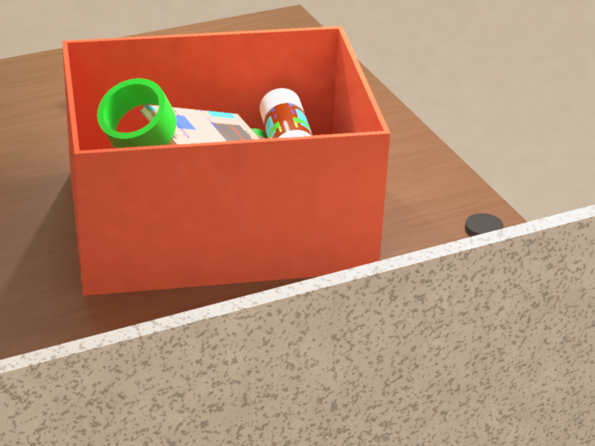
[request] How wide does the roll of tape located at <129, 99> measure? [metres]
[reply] 0.10 metres
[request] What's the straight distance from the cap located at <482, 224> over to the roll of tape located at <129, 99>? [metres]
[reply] 0.53 metres
